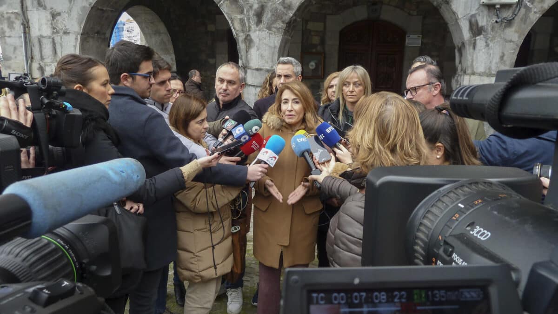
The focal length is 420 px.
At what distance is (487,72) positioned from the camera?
16.5ft

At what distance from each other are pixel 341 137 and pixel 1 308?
2.01 m

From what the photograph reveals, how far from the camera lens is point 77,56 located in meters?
1.96

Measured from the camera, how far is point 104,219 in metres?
1.00

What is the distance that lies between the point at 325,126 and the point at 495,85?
154 cm

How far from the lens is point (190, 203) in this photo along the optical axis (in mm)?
2279

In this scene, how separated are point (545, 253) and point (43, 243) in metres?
0.91

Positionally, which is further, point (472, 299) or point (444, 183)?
point (444, 183)

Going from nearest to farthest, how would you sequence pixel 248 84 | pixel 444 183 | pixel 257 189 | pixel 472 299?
pixel 472 299 → pixel 444 183 → pixel 257 189 → pixel 248 84

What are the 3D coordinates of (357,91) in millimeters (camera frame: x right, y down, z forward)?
(618, -517, 3314)

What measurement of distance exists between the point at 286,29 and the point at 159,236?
4.17 m

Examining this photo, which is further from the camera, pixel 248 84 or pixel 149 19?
pixel 149 19

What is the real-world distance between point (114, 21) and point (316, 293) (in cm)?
728

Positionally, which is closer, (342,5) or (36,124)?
(36,124)

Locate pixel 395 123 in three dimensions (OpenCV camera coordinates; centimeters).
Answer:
(48, -14, 174)

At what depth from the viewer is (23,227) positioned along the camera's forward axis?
0.58m

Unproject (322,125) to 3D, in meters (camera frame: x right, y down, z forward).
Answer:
(0.24, -0.17, 2.33)

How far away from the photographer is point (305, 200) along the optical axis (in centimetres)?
256

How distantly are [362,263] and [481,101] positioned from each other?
0.54m

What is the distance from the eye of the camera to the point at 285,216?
2555 millimetres

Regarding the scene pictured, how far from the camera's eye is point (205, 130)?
2.56 metres

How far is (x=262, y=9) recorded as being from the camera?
565cm

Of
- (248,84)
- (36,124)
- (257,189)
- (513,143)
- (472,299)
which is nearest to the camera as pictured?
(472,299)
